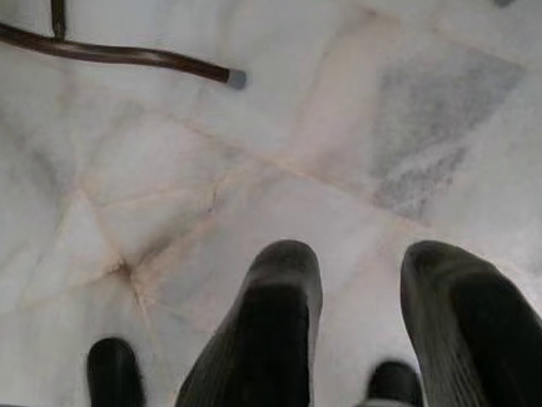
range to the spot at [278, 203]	690mm
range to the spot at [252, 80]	733mm
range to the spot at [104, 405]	631mm
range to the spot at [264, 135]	713mm
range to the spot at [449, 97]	678mm
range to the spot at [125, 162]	741mm
